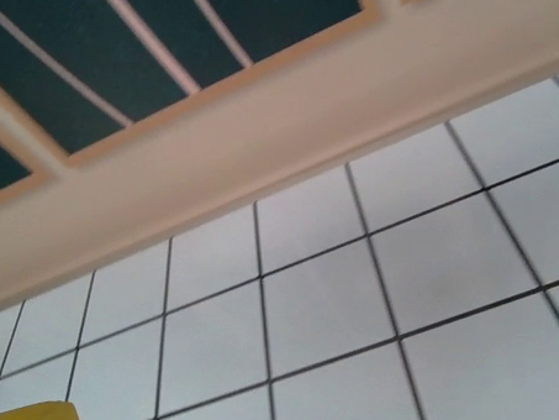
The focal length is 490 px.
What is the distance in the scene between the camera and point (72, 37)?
1.368 feet

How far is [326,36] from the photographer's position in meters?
0.43

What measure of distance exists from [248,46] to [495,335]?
304 millimetres

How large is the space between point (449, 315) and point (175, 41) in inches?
12.23

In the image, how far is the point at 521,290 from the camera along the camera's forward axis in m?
0.31

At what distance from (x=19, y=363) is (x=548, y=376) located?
0.48m

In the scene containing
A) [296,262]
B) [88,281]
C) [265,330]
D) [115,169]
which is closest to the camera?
[265,330]

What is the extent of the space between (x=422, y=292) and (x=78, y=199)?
1.209 feet

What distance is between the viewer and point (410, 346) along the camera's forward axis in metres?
0.32

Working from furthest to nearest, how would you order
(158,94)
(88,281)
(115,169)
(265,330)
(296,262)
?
(88,281)
(115,169)
(158,94)
(296,262)
(265,330)

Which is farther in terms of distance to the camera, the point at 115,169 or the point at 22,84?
the point at 115,169

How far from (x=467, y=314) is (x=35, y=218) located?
450 millimetres

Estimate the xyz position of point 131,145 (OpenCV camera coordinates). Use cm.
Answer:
(-14.2, -6.2, 48.5)

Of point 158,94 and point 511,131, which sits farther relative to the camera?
point 158,94

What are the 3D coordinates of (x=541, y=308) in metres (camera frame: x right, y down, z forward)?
(0.167, 0.062, 0.297)

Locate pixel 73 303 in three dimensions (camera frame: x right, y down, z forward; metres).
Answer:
(-0.218, 0.099, 0.521)

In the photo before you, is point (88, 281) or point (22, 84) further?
point (88, 281)

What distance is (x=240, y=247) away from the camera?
46.2 cm

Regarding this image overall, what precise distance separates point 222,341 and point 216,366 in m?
0.02

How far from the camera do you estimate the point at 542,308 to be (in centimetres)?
29.7

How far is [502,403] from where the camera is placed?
270 millimetres

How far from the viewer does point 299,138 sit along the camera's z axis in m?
0.49

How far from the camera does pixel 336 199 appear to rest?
44.7 cm
